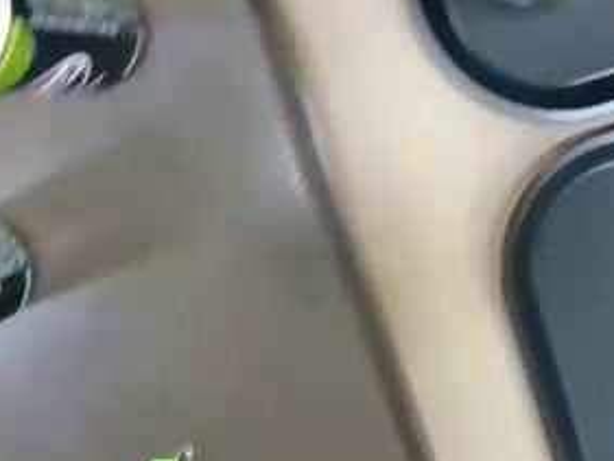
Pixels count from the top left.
the brown tray located at [245, 317] depth (from camera) = 14 inches.
distance point [359, 422] to point [549, 178] = 6 inches.
depth at point [359, 422] = 14 inches.
farther of point [40, 350] and point [549, 178] = Point [40, 350].
